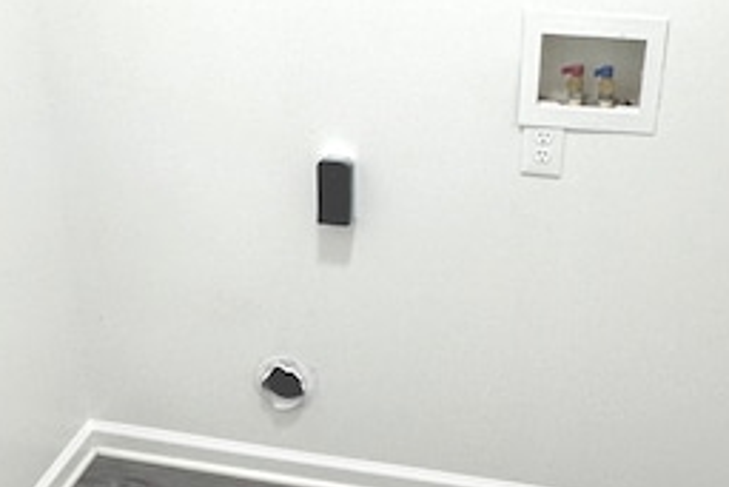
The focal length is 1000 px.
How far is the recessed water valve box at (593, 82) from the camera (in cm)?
177.8
